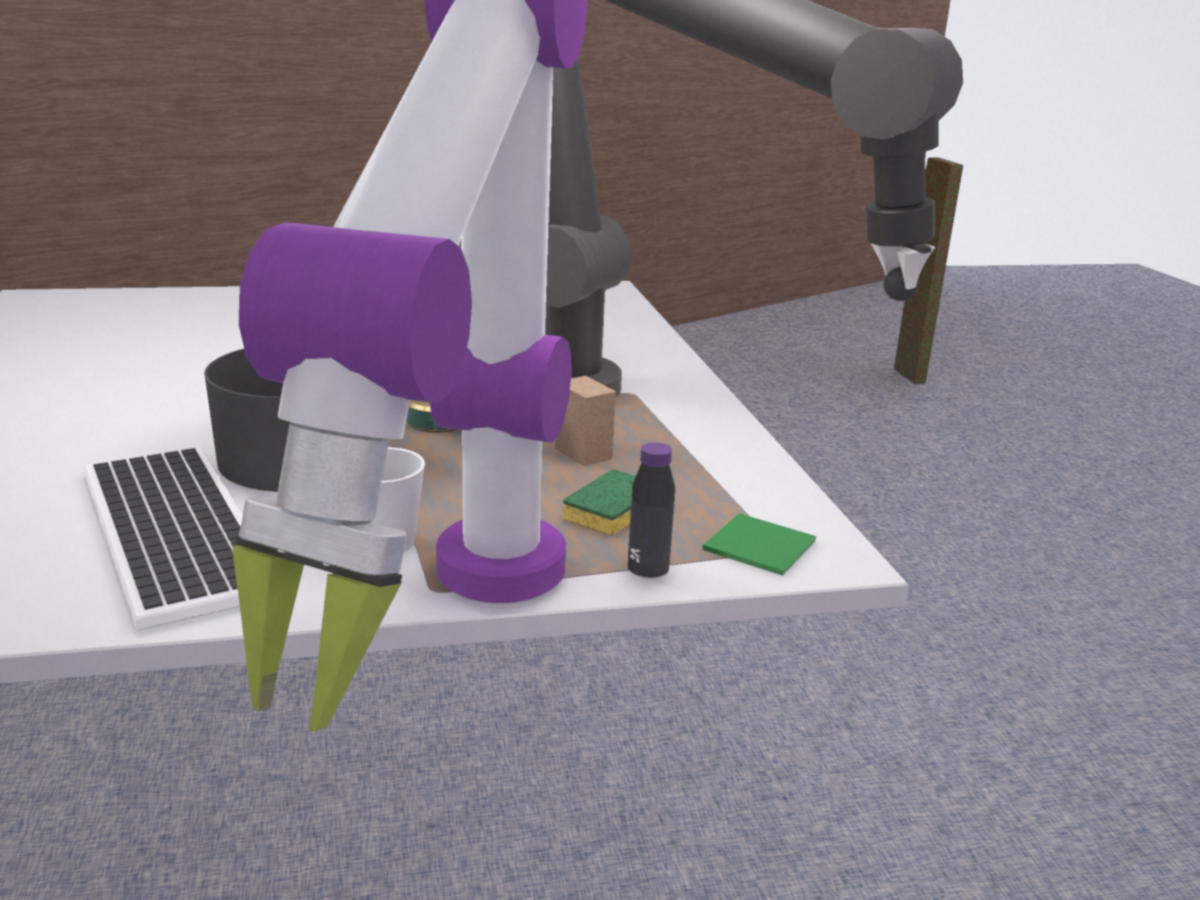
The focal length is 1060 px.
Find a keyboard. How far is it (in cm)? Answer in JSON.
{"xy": [168, 533], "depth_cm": 106.4}
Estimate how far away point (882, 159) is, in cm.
115.5
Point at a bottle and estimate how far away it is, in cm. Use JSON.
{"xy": [652, 513], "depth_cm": 102.4}
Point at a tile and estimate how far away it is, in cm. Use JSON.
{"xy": [760, 543], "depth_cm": 111.5}
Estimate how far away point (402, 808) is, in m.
1.998
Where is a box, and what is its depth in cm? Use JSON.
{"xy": [588, 422], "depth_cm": 127.1}
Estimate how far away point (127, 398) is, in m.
1.436
